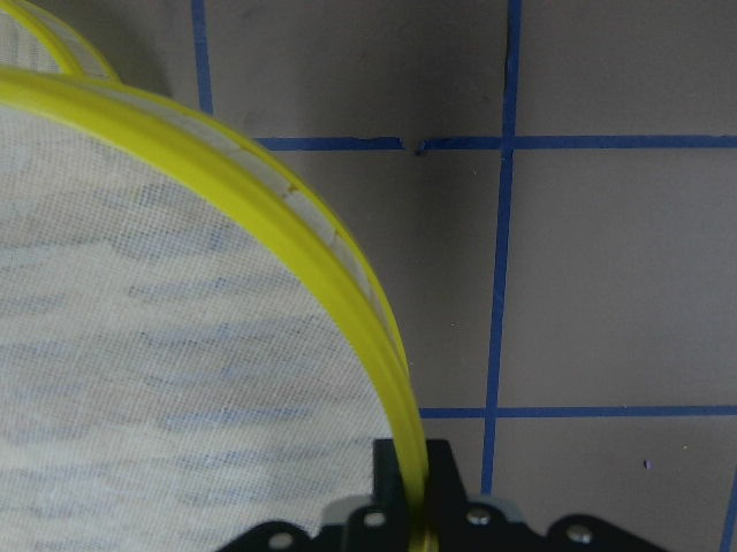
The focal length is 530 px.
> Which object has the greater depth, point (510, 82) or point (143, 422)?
point (510, 82)
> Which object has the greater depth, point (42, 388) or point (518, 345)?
point (518, 345)
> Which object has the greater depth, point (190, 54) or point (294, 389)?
point (190, 54)
